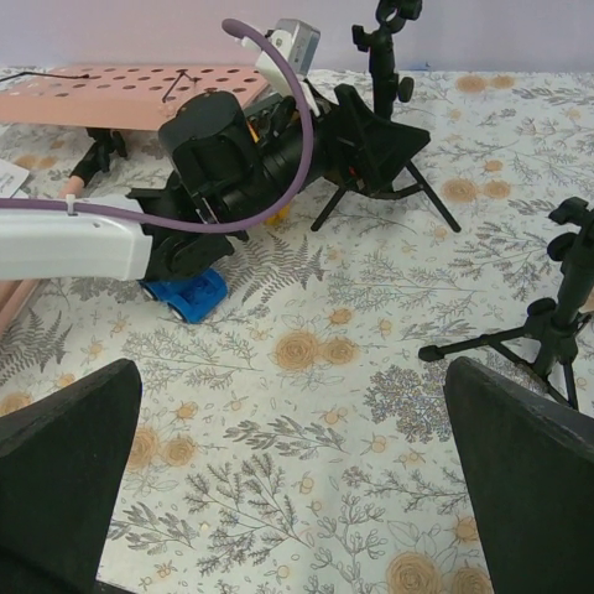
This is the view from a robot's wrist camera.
If we moved the small blue toy car located at 192,296 instead of the camera, which way sideways would it need to go to be horizontally centred in the photo? Format: JSON
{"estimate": "right"}

Which side should the gripper move toward to increase its distance from the small black tripod located at 386,93? Format: JSON
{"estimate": "left"}

With respect to the picture, does the small blue toy car located at 192,296 head down or up to reach the small black tripod located at 386,93? Format: JSON
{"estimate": "up"}

